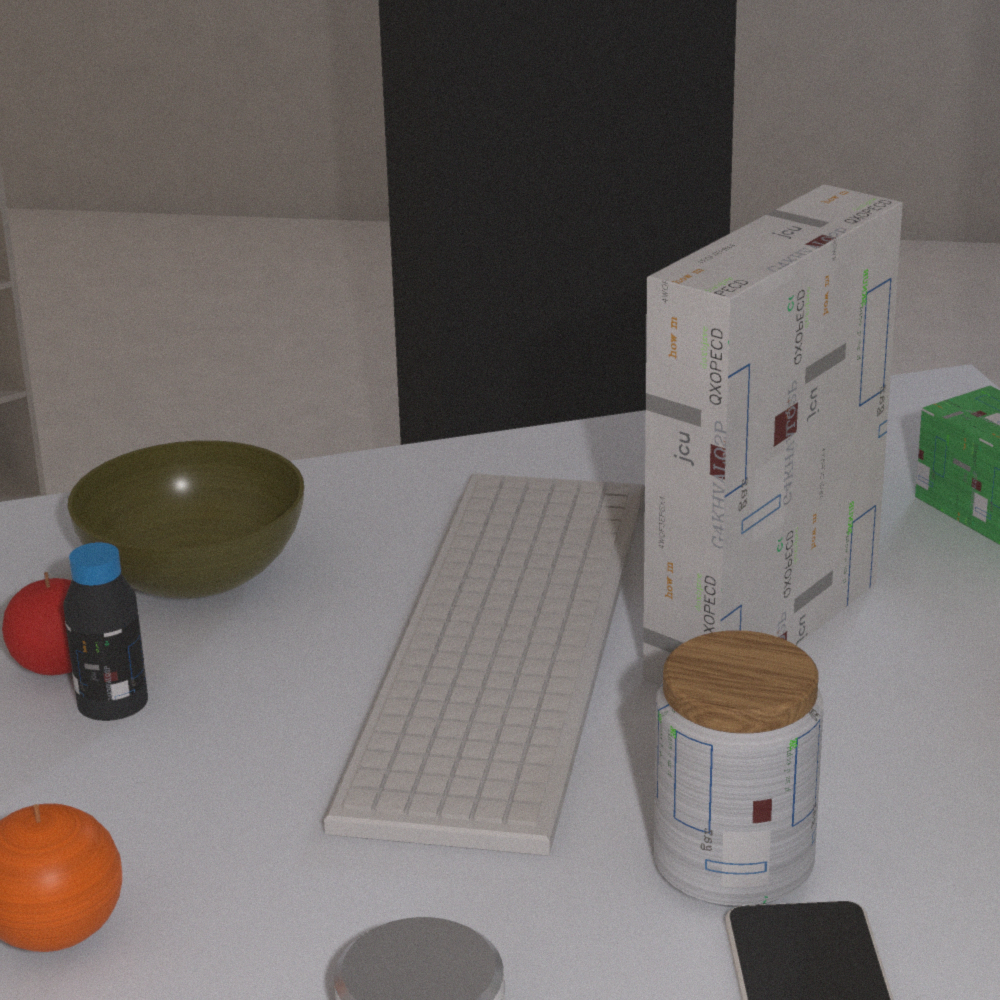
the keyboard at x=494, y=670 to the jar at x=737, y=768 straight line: 0.27 meters
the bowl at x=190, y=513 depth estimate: 1.54 meters
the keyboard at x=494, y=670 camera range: 1.34 meters
